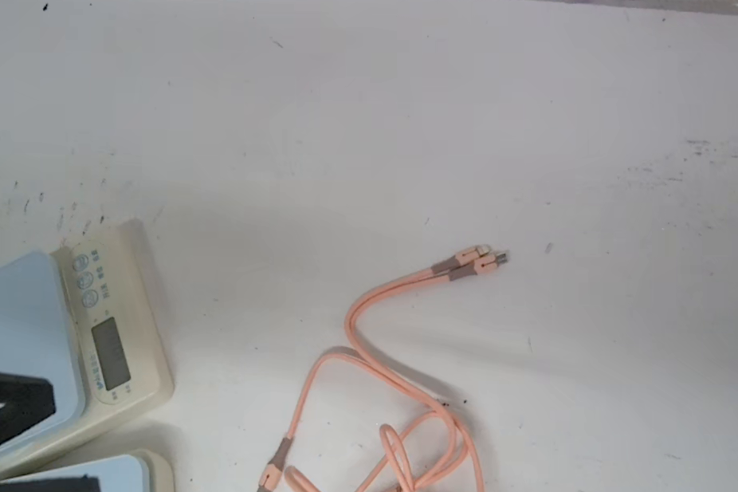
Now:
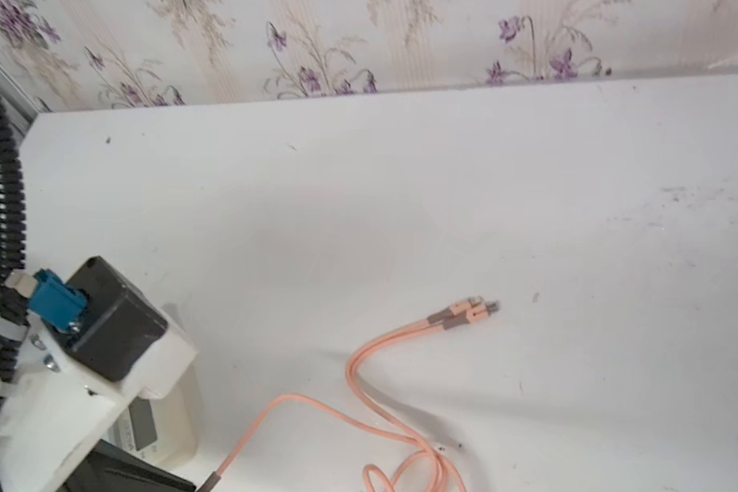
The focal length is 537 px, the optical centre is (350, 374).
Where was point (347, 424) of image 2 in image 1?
[345, 373]
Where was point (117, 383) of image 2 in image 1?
moved
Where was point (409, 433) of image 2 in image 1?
[413, 389]
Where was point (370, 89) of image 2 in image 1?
out of view
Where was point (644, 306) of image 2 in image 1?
[659, 267]
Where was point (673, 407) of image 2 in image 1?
[680, 375]
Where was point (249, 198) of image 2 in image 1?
[227, 102]
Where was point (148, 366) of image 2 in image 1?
moved
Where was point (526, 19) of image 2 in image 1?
out of view
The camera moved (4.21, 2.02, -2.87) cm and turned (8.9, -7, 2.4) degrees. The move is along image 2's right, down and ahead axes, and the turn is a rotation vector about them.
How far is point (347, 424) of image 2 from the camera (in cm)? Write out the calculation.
Match in image 1: (345, 373)
Lens distortion: small
With the camera's turn undone = (345, 373) rotated by (-8.9, 7, -2.4) degrees = (413, 456)
Shift in x = 413 − 347 = 66 px
Pixels from centre = 413 − 350 = 63 px
Depth = (focal length × move right − pixels from centre × move ahead) ÷ shift = (537 × 4.21 − 63 × (-2.87)) ÷ 66 = (2260.77 − (-180.81)) ÷ 66 = 2441.58 ÷ 66 = 37.0 cm
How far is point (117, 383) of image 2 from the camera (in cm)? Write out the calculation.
Match in image 1: it moved, so can't triangulate
Estimated depth ≈ 20.8 cm
